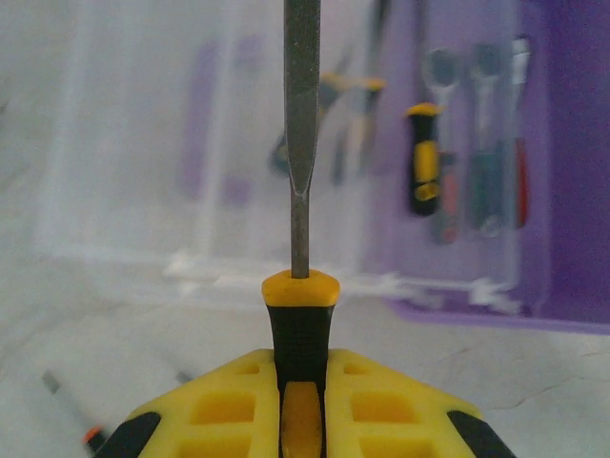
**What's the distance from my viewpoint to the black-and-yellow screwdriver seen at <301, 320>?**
It's 7.9 centimetres away.

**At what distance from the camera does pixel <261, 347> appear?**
About 26.7 centimetres from the camera.

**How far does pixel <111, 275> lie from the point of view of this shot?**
It's roughly 26.8 centimetres from the lens.

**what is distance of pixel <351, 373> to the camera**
The camera is 7.8 centimetres from pixel <351, 373>.

